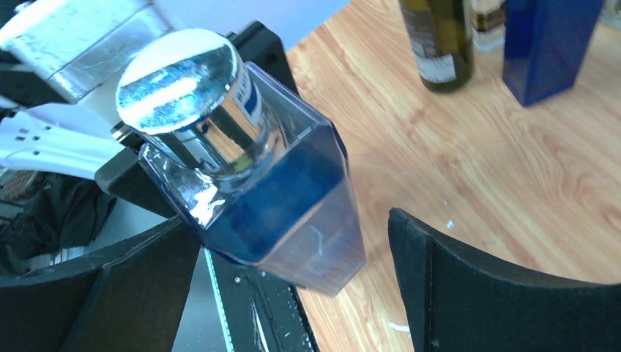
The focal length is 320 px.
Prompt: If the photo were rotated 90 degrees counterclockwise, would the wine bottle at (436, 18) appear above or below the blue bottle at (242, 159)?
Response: above

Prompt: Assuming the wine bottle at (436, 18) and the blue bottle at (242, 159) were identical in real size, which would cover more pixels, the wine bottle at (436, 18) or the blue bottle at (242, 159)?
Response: the blue bottle

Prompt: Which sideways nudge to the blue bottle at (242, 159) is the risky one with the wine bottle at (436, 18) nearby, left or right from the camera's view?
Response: right

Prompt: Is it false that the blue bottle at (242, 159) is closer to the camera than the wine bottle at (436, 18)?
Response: no

